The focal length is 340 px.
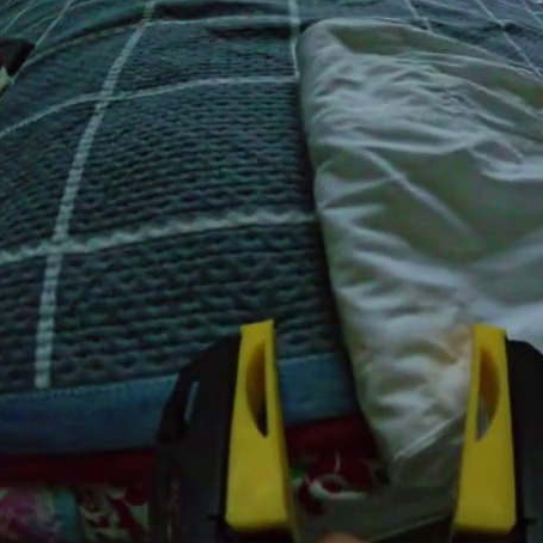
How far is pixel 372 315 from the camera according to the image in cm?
19.0

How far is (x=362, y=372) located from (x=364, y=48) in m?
0.30

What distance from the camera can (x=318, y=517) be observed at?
17.0 cm

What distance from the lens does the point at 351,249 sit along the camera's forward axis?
20.8cm

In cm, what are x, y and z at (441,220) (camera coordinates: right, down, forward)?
(11.4, -3.8, 21.0)

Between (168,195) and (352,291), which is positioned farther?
(168,195)

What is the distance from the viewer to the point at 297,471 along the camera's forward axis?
0.571ft

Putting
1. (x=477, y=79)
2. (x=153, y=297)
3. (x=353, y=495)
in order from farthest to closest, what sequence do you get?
(x=477, y=79) → (x=153, y=297) → (x=353, y=495)

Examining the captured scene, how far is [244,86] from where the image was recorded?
0.33 metres

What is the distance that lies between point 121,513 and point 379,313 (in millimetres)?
211

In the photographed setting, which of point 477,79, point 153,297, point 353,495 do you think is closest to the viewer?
point 353,495

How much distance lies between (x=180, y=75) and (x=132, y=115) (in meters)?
0.07

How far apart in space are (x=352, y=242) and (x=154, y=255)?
13.6 cm

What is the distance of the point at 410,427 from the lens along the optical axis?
148 millimetres

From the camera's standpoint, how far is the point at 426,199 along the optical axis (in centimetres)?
21.3

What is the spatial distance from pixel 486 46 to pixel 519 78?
0.25 metres

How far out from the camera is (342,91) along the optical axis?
10.15 inches

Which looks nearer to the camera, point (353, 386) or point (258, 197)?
point (353, 386)

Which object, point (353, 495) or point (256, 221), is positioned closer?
point (353, 495)

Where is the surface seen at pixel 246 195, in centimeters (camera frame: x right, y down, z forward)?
(-2.0, -5.8, 26.2)

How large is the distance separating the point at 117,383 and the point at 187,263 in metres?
0.09

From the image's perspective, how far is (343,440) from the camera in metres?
0.18

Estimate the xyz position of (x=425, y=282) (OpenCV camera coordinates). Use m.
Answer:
(0.096, 0.005, 0.196)
